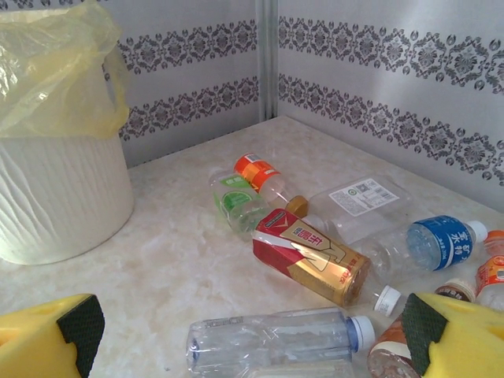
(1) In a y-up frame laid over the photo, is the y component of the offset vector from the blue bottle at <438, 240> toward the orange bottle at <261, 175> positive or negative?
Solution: positive
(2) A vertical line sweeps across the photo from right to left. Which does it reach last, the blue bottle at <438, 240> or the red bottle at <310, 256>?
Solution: the red bottle
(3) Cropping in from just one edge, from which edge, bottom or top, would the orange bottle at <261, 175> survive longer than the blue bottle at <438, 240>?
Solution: bottom
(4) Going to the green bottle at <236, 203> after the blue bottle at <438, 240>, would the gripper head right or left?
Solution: left
